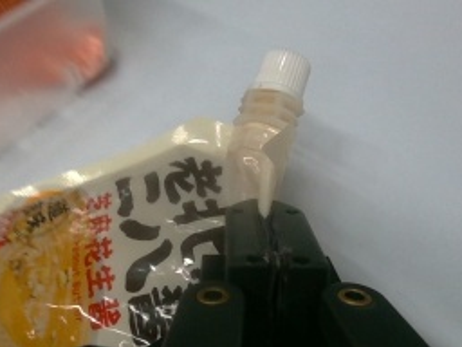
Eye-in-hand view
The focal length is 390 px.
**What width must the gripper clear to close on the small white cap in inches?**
0.6

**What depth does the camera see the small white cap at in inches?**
4.6

